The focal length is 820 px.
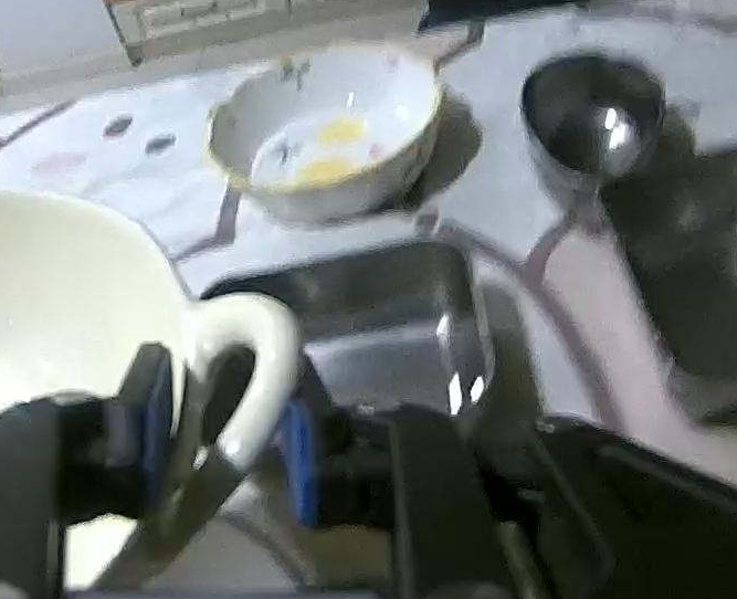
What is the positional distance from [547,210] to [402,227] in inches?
3.35

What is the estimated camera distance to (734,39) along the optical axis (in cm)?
53.2

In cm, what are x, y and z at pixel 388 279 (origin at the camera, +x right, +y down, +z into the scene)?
(1.0, -1.0, 40.8)

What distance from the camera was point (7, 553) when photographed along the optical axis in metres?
0.06

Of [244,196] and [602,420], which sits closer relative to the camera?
[602,420]

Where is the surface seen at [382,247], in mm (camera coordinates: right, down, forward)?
(7, -25, 400)

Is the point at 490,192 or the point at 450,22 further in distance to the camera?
the point at 450,22

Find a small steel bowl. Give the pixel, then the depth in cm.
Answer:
(591, 121), 48.6 cm

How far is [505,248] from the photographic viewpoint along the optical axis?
451 mm

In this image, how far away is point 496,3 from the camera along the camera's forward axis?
4.034 ft

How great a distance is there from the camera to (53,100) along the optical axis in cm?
223.1

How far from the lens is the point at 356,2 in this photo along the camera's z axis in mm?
2124

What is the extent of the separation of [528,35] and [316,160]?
19.5 centimetres

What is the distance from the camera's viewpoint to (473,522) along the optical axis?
75 mm

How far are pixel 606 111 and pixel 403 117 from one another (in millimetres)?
131

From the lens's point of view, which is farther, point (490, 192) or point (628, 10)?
point (628, 10)

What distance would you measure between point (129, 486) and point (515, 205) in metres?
0.40

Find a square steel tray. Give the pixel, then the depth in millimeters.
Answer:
(392,342), 420 millimeters

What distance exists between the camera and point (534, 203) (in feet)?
1.54
